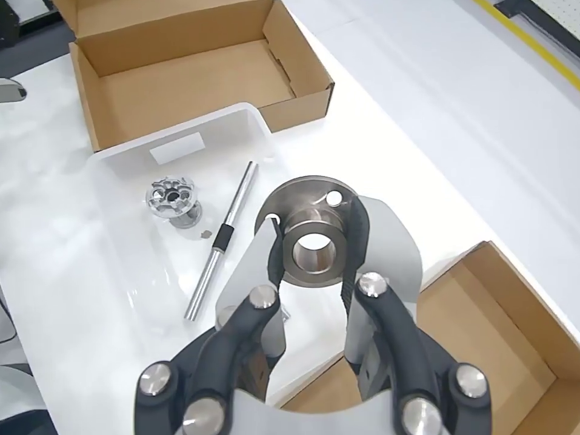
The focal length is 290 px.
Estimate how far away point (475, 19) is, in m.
1.332
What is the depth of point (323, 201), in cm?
12.7
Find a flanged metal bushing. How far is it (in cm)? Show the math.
Position in the image: (311, 208)
Endpoints: (294, 284), (310, 176)
Size in the image = √((310 − 294)² + (284 − 176)²) = 109 px
Real size ≈ 5.1 cm
Distance from the camera = focal length × real size / size in the image = 290 × 5.1 / 109 = 13.6 cm
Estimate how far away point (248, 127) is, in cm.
38.0
